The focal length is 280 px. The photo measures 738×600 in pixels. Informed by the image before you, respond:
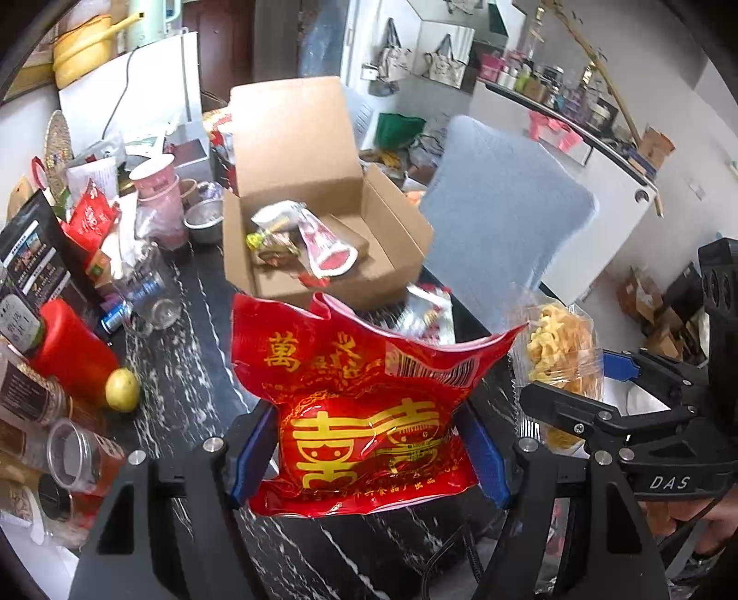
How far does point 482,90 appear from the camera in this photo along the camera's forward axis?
1.169 meters

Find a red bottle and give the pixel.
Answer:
(69, 351)

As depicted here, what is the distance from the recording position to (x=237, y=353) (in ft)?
0.263

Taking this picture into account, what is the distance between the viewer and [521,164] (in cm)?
56.3

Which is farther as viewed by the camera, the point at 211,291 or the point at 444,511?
the point at 211,291

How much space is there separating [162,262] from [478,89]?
1769 mm

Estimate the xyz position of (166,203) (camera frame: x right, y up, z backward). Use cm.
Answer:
(-33.4, 18.1, -35.9)

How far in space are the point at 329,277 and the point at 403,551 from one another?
383mm

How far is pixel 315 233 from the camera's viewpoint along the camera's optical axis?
0.437 m

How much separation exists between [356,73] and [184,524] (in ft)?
7.323

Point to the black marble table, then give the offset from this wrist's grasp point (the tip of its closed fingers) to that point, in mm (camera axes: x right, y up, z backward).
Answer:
(184,369), offset (-252, -43, -196)

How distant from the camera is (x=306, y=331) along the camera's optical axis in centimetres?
8.0

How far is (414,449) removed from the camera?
92mm

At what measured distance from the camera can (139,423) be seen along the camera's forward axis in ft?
0.874

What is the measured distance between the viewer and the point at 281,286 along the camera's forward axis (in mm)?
422

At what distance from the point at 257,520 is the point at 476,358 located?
30.8 cm

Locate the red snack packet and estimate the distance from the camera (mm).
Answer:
[369,414], 88 mm

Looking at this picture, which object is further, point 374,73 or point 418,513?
point 374,73

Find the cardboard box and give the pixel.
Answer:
[323,286]

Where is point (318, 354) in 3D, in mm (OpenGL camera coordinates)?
(-15, -13, -84)

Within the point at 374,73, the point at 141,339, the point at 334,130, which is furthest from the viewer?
the point at 374,73

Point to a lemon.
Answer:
(122,390)
